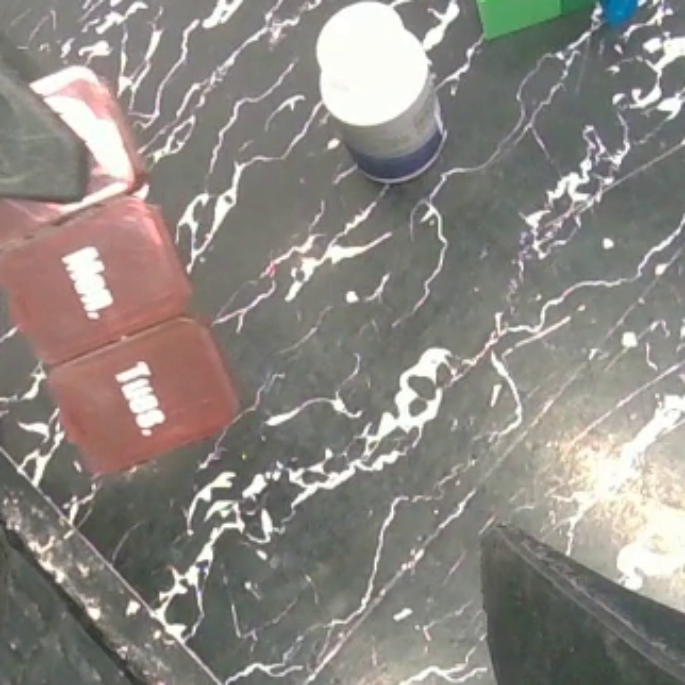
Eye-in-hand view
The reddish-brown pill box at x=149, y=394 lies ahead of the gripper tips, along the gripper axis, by 49 mm.
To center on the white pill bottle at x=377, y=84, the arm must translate right.
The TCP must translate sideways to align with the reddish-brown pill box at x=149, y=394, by 21 mm to the left.
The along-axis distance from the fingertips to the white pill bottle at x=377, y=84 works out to 279 mm.
